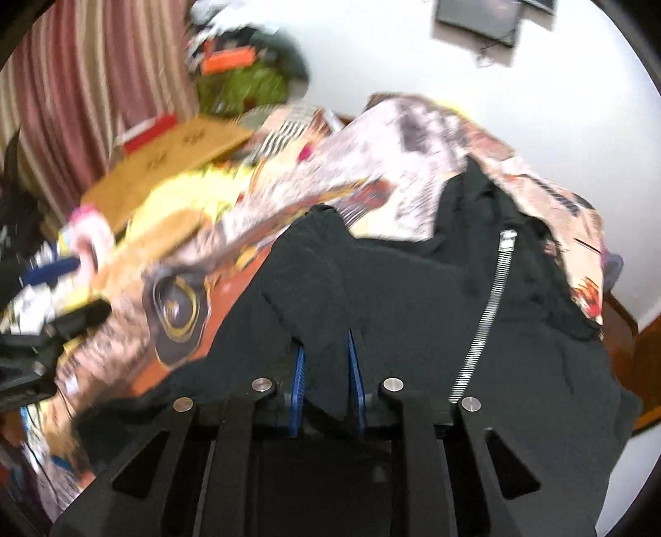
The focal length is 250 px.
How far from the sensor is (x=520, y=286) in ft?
0.709

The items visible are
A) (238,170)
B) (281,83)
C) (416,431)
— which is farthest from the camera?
(281,83)

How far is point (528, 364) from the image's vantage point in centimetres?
17.7

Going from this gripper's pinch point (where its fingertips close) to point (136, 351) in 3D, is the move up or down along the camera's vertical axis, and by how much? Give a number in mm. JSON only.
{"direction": "down", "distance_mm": 69}

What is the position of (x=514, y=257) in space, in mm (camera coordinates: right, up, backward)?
(217, 19, -229)

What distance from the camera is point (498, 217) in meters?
0.265

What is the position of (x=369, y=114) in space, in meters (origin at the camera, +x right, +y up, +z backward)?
(0.102, 0.348, -0.472)

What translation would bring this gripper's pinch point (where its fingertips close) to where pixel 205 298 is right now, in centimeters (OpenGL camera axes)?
(-15.2, 0.5, -17.4)

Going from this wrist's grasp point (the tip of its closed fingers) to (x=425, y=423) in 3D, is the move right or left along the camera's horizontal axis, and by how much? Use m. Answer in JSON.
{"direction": "right", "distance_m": 0.028}

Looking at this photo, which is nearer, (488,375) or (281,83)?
(488,375)

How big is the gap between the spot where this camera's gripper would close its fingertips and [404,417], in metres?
0.071

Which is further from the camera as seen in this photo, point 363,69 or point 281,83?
point 281,83

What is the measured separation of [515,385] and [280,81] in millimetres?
1715

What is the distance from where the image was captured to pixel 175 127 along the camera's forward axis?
2.155ft

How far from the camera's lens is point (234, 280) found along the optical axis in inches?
12.62

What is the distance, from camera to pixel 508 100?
2.461 ft

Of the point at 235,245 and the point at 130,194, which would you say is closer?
the point at 235,245

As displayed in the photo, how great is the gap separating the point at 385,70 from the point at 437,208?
1.206 m

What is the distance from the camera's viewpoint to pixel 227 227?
380mm

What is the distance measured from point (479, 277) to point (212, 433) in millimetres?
275

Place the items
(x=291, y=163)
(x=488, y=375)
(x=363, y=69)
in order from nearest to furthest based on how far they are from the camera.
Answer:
(x=488, y=375), (x=291, y=163), (x=363, y=69)

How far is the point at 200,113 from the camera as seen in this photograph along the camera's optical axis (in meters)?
1.266

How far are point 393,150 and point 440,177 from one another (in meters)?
0.104

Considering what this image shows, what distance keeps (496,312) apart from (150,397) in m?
0.369

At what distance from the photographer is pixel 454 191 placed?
1.045ft

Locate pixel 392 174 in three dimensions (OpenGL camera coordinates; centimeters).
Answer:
(12.4, 17.5, -41.4)

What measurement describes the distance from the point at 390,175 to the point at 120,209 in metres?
0.600
